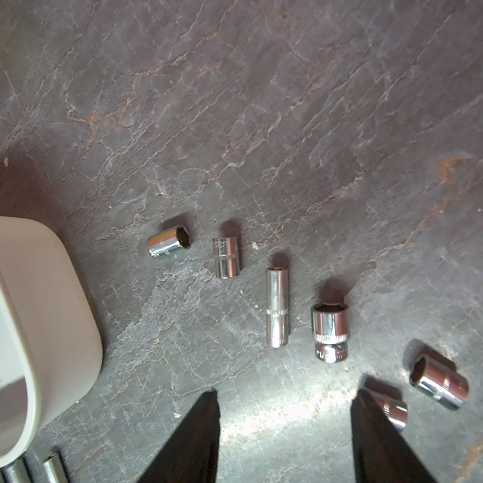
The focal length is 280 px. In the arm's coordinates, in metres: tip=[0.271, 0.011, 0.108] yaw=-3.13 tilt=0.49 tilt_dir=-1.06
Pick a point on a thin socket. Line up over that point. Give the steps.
Thin socket: at (276, 311)
Where the gripper would land: (315, 333)
Gap right in the image ≈ -0.026 m
Gap up in the image ≈ 0.008 m
Image right, in the arm's axes = (cos(yaw), sin(yaw)) = (cos(-3.13), sin(-3.13)) = (-1.000, -0.012)
Image up, in the arm's axes = (-sin(yaw), cos(yaw)) = (0.012, -1.000)
Move = gap right · image right + gap up · image up = -0.026 · (-1.000, -0.012) + 0.008 · (0.012, -1.000) = (0.026, -0.008) m
Target = tip + move = (0.271, 0.011) + (0.026, -0.008) = (0.297, 0.003) m
Length of the move = √(0.026² + (-0.008)²) = 0.027 m
Already lined up (within 0.02 m)? 0.027 ≥ 0.02, so no
